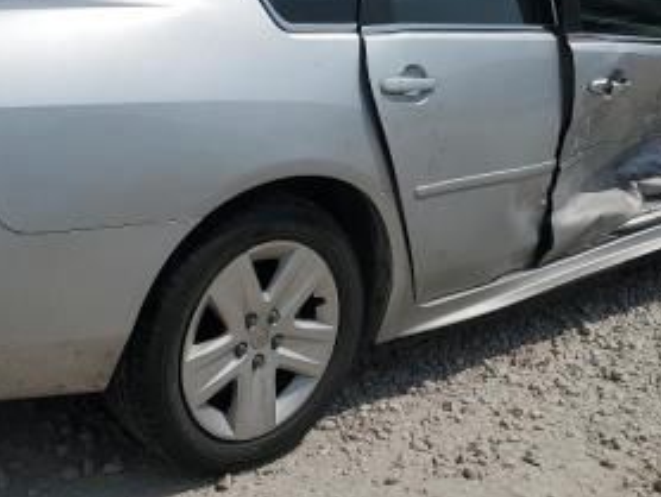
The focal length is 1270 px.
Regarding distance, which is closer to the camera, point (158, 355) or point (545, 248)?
point (158, 355)

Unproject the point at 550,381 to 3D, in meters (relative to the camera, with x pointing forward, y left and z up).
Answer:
(4.03, -0.68, -0.41)

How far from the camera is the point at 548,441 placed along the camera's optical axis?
12.0 feet

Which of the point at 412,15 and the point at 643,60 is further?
the point at 643,60

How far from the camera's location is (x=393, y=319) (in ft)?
11.7

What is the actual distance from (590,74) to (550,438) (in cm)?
110

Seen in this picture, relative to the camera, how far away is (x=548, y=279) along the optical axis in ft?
13.0

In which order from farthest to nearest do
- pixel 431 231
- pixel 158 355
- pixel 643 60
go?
pixel 643 60, pixel 431 231, pixel 158 355

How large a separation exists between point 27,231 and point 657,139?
2.46 meters

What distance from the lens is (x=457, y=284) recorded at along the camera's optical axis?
3682 millimetres

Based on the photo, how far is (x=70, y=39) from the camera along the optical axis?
2685 millimetres

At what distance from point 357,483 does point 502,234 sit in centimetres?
87

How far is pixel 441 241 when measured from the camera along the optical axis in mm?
3530

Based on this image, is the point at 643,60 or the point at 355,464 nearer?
the point at 355,464

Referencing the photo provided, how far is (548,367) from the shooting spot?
13.5ft

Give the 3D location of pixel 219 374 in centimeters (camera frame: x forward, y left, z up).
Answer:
(312, 27, -31)

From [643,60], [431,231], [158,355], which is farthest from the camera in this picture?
[643,60]

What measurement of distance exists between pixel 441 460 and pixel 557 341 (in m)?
0.98

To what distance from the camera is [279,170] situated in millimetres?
3014

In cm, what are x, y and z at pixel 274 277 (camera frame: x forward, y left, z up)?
(316, 14, -7)

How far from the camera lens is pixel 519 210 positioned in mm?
3761

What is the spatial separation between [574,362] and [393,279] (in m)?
0.99

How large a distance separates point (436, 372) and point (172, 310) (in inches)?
52.1
